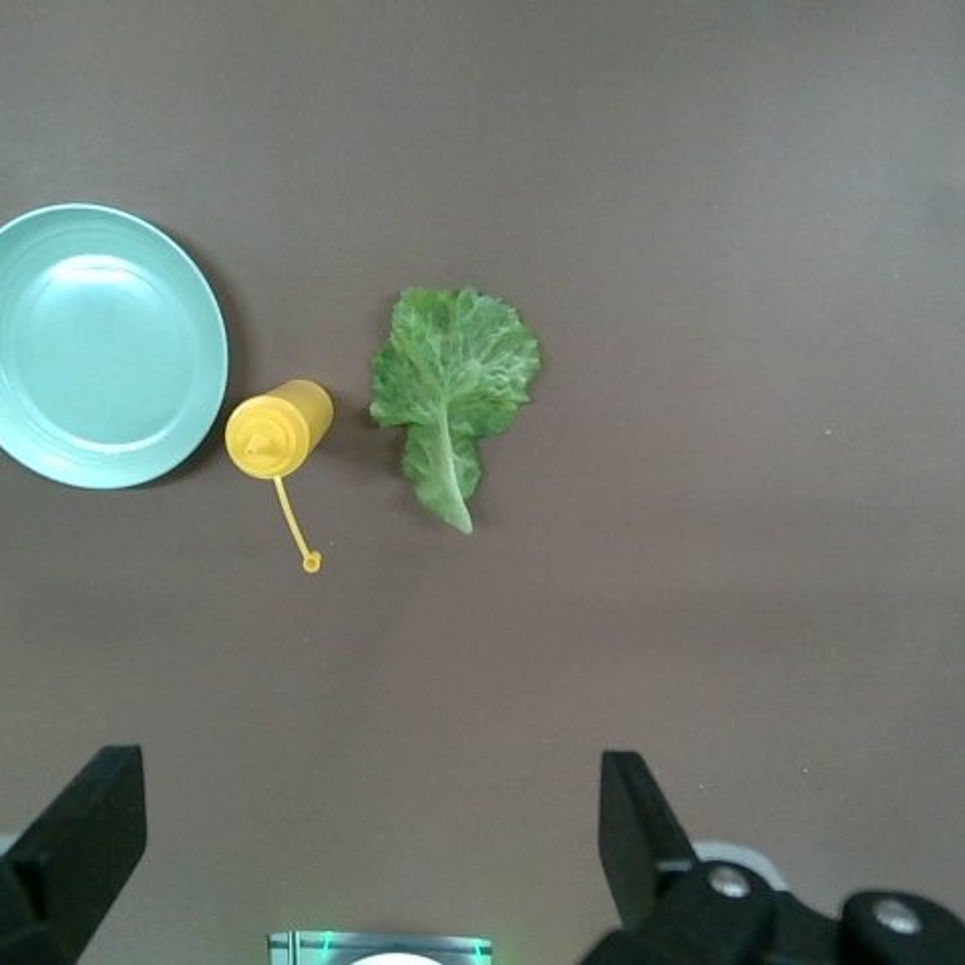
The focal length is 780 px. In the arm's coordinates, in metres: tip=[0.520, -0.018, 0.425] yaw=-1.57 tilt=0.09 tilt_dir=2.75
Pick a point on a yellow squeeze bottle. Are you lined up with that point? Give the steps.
Yellow squeeze bottle: at (276, 427)
Spot straight below the gripper: (429, 459)
Offset right in the picture ~ -0.081 m
Offset up in the picture ~ 0.040 m
Picture right, in the arm's axes = (cos(yaw), sin(yaw)) = (cos(-1.57), sin(-1.57)) = (0.001, -1.000)
Picture up, in the arm's axes = (-sin(yaw), cos(yaw)) = (1.000, 0.001)
Move = offset right * picture right + offset up * picture up = -0.081 * (0.001, -1.000) + 0.040 * (1.000, 0.001) = (0.040, 0.081) m
New position = tip + move = (0.520, -0.018) + (0.040, 0.081) = (0.560, 0.063) m
Length of the move = sqrt(0.040**2 + 0.081**2) = 0.090 m
Lined up (within 0.02 m)? 0.090 >= 0.02, so no
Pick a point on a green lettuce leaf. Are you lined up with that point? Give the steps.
Green lettuce leaf: at (455, 366)
Spot straight below the gripper: (429, 459)
Offset right in the picture ~ 0.019 m
Offset up in the picture ~ 0.066 m
Picture right, in the arm's axes = (cos(yaw), sin(yaw)) = (cos(-1.57), sin(-1.57)) = (0.001, -1.000)
Picture up, in the arm's axes = (-sin(yaw), cos(yaw)) = (1.000, 0.001)
Move = offset right * picture right + offset up * picture up = 0.019 * (0.001, -1.000) + 0.066 * (1.000, 0.001) = (0.066, -0.019) m
New position = tip + move = (0.520, -0.018) + (0.066, -0.019) = (0.586, -0.037) m
Length of the move = sqrt(0.066**2 + (-0.019)**2) = 0.069 m
Lined up (within 0.02 m)? 0.069 >= 0.02, so no
